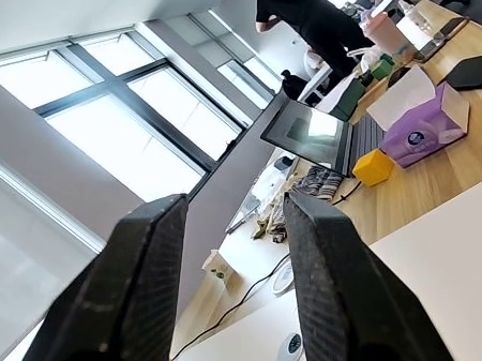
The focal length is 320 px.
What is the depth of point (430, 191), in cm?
48.5
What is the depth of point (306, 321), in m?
0.077
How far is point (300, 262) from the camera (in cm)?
8.2
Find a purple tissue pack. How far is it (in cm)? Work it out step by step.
Location: (433, 124)
Edges: (410, 108), (441, 147)
Apparent span = sqrt((441 - 410)^2 + (147 - 108)^2) = 50 px
Real span ≈ 8.1 cm
Depth = focal length * real span / apparent span = 320 * 8.1 / 50 = 51.8 cm
